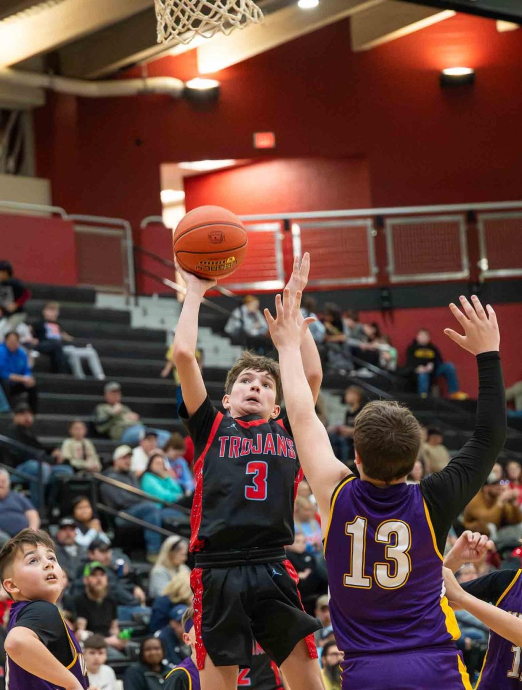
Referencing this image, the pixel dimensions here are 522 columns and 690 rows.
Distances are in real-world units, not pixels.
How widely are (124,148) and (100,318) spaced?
16.1 ft

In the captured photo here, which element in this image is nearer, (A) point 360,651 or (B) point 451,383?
(A) point 360,651

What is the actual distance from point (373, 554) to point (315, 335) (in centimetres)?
1329

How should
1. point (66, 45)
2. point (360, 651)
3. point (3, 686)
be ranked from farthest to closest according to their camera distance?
point (66, 45) → point (3, 686) → point (360, 651)

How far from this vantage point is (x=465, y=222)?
784 inches

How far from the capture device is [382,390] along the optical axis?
17.6m

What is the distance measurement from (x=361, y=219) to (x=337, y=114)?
9.35 feet

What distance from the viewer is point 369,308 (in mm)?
19797

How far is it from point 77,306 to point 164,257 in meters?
3.08

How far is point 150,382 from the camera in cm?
1612

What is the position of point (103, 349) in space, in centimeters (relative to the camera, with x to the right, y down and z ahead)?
(-218, 7, 1691)

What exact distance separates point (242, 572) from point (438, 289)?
15178 mm

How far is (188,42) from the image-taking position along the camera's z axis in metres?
8.36

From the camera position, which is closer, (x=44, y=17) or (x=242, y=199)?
(x=44, y=17)

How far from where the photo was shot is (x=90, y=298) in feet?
59.8

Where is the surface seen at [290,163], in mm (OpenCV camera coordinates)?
(534, -3344, 22359)

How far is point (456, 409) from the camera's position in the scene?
680 inches

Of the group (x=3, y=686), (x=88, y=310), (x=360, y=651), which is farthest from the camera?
(x=88, y=310)

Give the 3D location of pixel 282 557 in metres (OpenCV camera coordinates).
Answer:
(0.09, 0.90, 5.15)

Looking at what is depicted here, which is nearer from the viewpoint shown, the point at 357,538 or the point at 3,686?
the point at 357,538

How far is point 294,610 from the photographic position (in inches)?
199

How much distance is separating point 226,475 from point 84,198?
662 inches

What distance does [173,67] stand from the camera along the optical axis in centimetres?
2170
